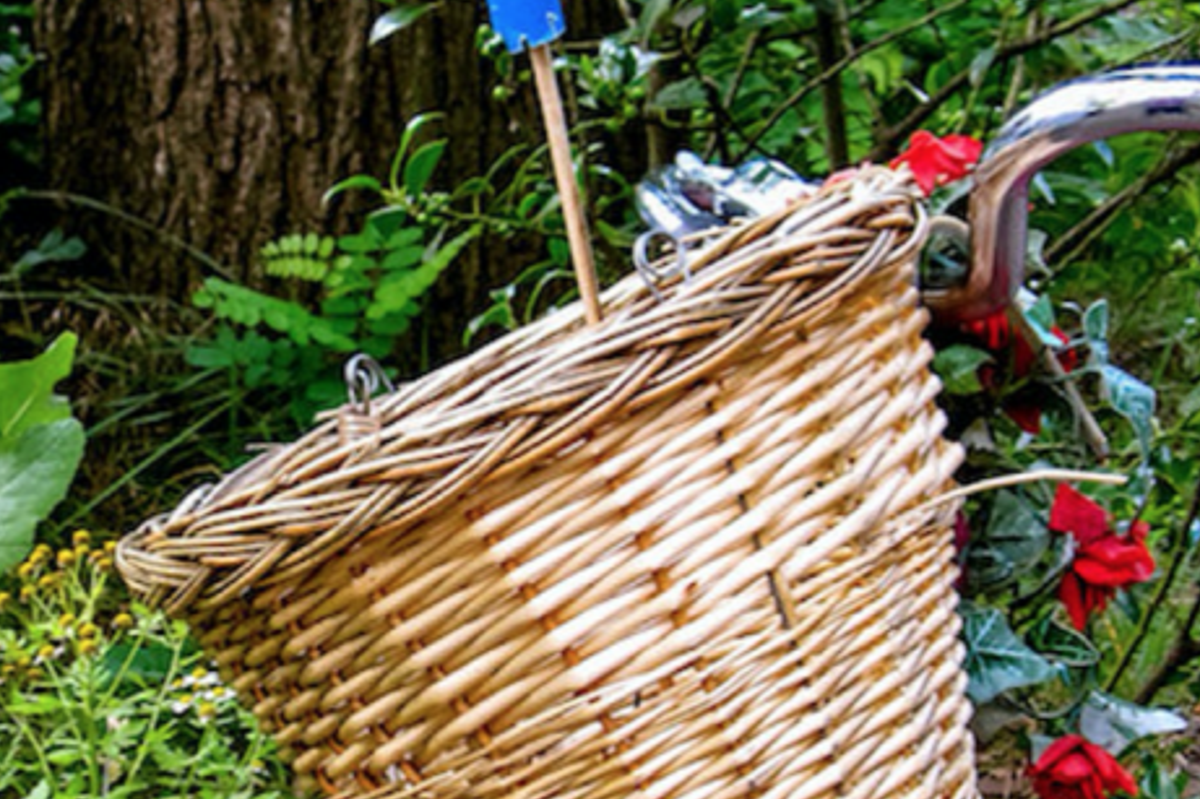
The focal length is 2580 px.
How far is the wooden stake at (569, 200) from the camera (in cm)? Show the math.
Endpoints: (539, 44), (597, 321)
Actual span: about 13.7 cm
Apparent span = sqrt((597 - 539)^2 + (321 - 44)^2) = 283 px
Depth = focal length * actual span / apparent span = 2580 * 13.7 / 283 = 124.9 cm
